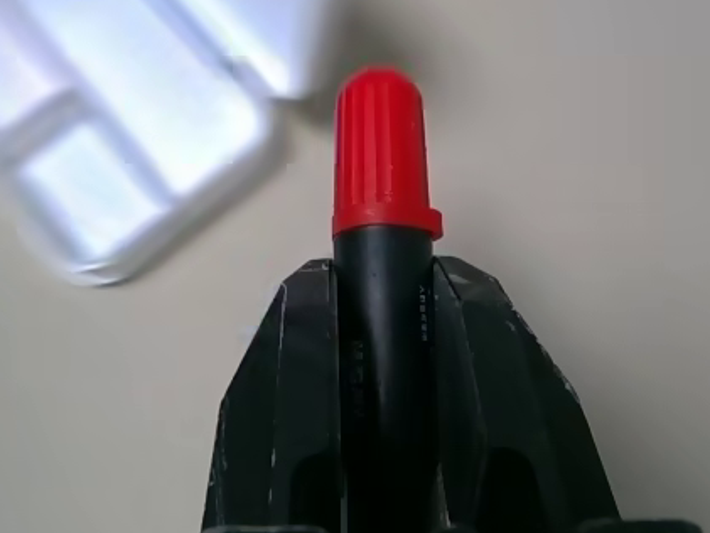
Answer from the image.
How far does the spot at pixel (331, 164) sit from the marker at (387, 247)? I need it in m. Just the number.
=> 0.107
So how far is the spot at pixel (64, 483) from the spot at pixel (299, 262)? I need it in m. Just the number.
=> 0.096
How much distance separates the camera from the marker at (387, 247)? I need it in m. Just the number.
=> 0.121
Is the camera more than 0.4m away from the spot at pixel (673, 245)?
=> No.
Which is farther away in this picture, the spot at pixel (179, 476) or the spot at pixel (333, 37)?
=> spot at pixel (333, 37)
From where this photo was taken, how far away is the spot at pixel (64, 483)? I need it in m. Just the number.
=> 0.194
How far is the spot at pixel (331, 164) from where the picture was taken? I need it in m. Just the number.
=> 0.222
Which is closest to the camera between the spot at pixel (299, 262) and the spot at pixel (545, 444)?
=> spot at pixel (545, 444)
